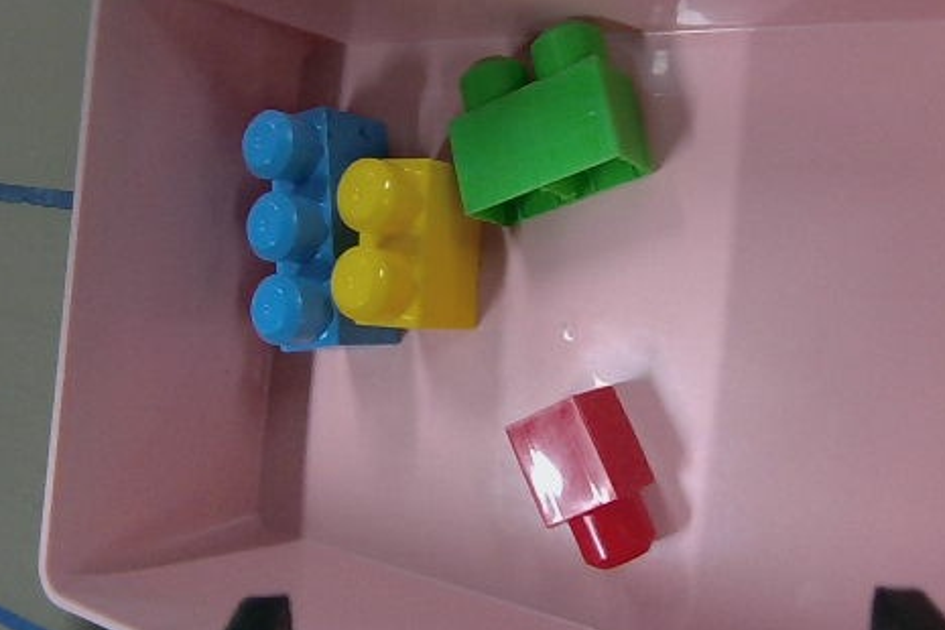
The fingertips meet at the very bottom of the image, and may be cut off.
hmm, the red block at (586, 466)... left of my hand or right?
Confirmed: right.
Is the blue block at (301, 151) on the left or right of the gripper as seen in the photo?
It's left for the blue block at (301, 151).
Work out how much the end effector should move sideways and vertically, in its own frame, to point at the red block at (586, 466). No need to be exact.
Go 15 millimeters right and 25 millimeters down.
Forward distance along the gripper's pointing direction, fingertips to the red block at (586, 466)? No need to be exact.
About 156 millimeters.
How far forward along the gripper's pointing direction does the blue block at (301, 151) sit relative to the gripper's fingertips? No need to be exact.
About 207 millimeters along the axis.
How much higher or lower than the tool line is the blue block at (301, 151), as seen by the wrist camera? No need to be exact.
81 millimeters up relative to the gripper axis.
